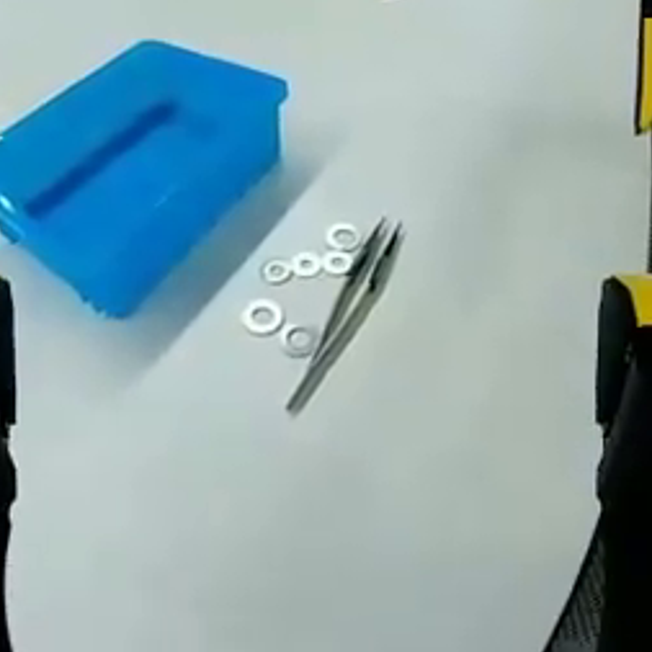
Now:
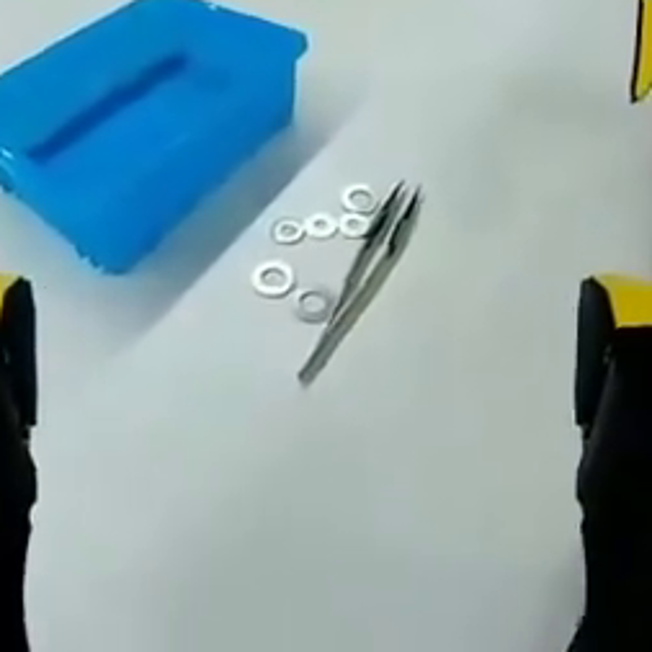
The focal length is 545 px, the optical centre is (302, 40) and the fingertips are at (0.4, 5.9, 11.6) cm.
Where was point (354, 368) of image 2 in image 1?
[343, 399]
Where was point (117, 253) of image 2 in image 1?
[117, 298]
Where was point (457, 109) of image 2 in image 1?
[442, 142]
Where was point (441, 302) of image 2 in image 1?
[424, 335]
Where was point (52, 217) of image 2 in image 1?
[57, 266]
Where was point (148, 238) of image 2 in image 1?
[145, 283]
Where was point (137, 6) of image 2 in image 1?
[126, 58]
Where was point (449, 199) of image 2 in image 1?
[437, 236]
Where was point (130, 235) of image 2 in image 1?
[129, 281]
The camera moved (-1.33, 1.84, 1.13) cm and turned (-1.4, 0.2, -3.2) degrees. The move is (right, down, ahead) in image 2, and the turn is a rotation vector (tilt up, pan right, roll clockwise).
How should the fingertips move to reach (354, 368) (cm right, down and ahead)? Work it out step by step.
Match in image 1: (343, 399)
Lens distortion: too large to triangulate
Depth ≈ 18.5 cm
Right of the camera ≈ 2.0 cm
Down from the camera ≈ 12.9 cm
Offset = (right, down, depth) - fingertips = (2.0, 12.9, 18.5) - (0.4, 5.9, 11.6) = (1.6, 7.0, 6.9) cm
Between the fingers? no
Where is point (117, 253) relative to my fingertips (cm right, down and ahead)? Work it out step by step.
Match in image 1: (117, 298)
Lens distortion: too large to triangulate
Depth ≈ 21.2 cm
Right of the camera ≈ -8.0 cm
Down from the camera ≈ 9.2 cm
Offset = (right, down, depth) - fingertips = (-8.0, 9.2, 21.2) - (0.4, 5.9, 11.6) = (-8.4, 3.3, 9.6) cm
Between the fingers? no
